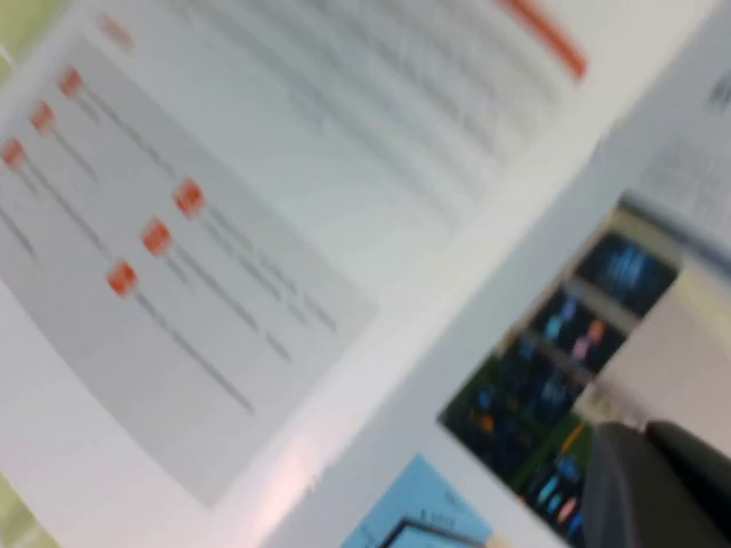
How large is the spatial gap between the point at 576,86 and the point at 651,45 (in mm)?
24

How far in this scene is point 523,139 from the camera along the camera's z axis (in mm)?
204

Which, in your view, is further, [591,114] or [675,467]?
[591,114]

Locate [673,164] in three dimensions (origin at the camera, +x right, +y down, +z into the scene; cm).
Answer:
(8.6, -3.5, 19.6)

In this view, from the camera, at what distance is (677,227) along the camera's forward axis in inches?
7.57

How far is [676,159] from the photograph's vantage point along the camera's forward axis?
196 mm

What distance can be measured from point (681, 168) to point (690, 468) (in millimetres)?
121

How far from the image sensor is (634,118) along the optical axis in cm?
20.0

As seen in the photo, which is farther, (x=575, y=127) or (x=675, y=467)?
(x=575, y=127)

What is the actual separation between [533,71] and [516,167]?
0.03 meters

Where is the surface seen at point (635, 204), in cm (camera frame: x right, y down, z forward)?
(7.6, -2.4, 19.6)

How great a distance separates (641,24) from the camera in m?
0.20

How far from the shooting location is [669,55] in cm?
20.1

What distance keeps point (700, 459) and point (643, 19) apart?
150 mm

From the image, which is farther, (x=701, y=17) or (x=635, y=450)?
(x=701, y=17)

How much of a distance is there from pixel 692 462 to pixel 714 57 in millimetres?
143

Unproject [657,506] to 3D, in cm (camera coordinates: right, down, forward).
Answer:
(3.7, 2.7, 8.8)

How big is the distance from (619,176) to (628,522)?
0.438 ft

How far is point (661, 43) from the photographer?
20.2cm

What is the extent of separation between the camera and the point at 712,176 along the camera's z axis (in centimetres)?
19.2

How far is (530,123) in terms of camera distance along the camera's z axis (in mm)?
204
